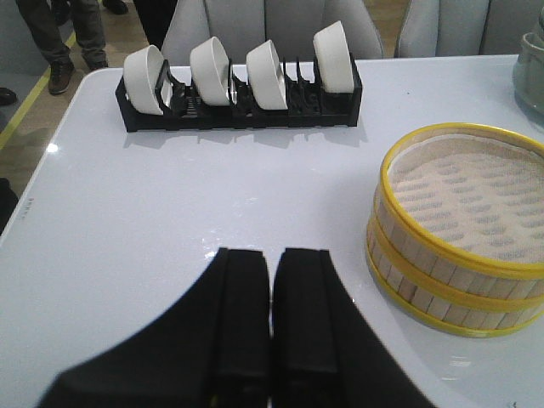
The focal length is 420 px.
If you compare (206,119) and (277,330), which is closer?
(277,330)

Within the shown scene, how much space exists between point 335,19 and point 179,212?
58.6cm

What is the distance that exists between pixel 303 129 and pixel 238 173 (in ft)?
0.50

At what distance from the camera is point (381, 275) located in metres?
0.49

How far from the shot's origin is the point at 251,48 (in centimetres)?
99.4

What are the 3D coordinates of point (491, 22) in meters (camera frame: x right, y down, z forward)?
(0.513, -0.381, 0.984)

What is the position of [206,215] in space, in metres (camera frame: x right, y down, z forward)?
(-0.093, 0.042, 0.584)

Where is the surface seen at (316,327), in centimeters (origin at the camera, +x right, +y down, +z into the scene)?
(0.9, 2.8, 8.2)

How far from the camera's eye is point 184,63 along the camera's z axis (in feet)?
2.98

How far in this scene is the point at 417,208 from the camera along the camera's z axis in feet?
1.51

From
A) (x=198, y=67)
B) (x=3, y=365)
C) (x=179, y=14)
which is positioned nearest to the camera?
(x=3, y=365)

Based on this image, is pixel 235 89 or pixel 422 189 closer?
pixel 422 189

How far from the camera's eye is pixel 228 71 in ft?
2.39

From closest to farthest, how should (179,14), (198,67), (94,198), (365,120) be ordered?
(94,198)
(198,67)
(365,120)
(179,14)

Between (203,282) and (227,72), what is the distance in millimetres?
670

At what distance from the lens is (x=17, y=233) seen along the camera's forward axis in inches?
22.34

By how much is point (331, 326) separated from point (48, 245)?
56.3 centimetres

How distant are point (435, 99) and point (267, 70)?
33.5 cm

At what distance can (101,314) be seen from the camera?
480 mm

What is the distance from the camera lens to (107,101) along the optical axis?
0.79 m

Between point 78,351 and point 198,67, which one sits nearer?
point 78,351

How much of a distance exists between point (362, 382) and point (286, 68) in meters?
0.85

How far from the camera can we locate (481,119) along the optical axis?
2.403ft
